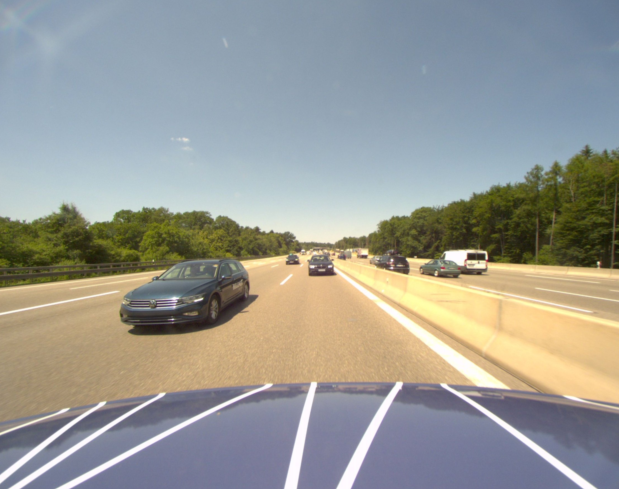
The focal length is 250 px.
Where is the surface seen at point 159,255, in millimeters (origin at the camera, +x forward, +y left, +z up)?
(40999, 24096, -1939)

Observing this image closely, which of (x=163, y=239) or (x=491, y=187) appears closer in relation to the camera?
(x=163, y=239)

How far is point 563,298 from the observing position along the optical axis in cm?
1049

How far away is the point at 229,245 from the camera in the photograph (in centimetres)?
7798

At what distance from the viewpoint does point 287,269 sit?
86.6ft

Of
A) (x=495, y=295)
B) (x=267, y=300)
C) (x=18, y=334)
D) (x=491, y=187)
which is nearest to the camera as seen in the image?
(x=18, y=334)

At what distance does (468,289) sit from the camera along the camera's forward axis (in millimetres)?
12770

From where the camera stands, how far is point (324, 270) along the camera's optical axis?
19461 millimetres

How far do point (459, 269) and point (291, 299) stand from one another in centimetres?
1262

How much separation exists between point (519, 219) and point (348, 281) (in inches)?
2792

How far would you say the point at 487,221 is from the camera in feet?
238

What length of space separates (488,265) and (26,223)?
111 metres

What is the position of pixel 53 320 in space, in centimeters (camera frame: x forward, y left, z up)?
(711, 716, -214)

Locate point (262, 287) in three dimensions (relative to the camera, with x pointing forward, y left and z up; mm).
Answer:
(12739, 2357, -2202)

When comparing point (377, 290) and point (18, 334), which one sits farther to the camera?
point (377, 290)

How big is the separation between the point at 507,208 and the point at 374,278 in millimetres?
76085

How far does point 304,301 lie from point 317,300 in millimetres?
510

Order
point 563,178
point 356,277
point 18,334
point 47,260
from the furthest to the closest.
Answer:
point 563,178 > point 47,260 > point 356,277 > point 18,334

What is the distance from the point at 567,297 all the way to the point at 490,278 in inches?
349

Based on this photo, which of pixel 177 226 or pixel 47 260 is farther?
pixel 177 226

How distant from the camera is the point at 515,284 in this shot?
1557 cm

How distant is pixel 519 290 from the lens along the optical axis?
42.3ft

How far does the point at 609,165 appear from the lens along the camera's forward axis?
43.5 meters
